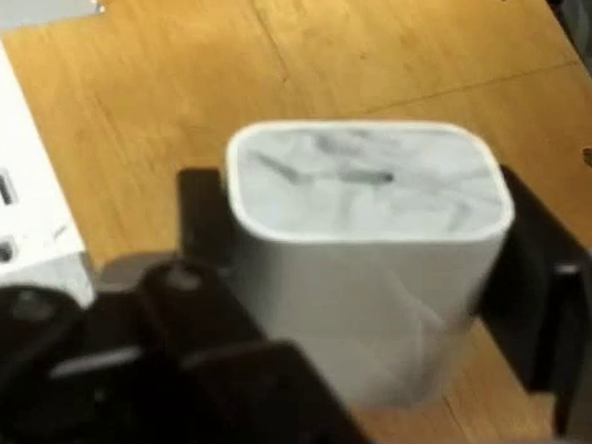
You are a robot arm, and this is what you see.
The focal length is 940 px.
### depth of the spot at (177, 161)
(Unit: mm) A rough figure will do.
299 mm

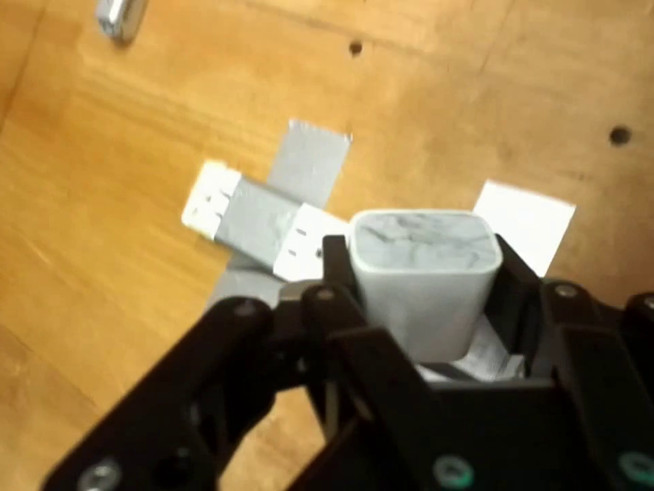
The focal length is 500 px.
### depth of the boxy white charger near (425, 307)
(Unit: mm) A rough figure will do.
146 mm

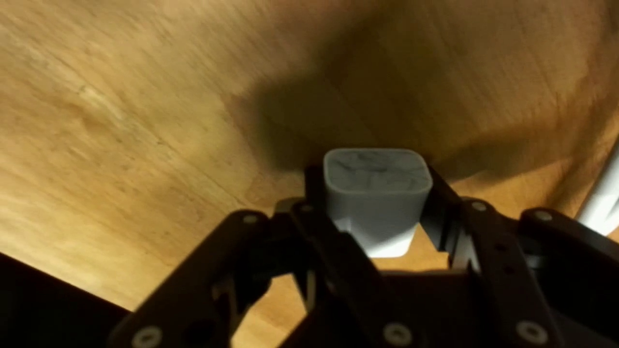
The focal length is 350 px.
### depth of the charger near (378, 218)
(Unit: mm) A rough figure will do.
141 mm

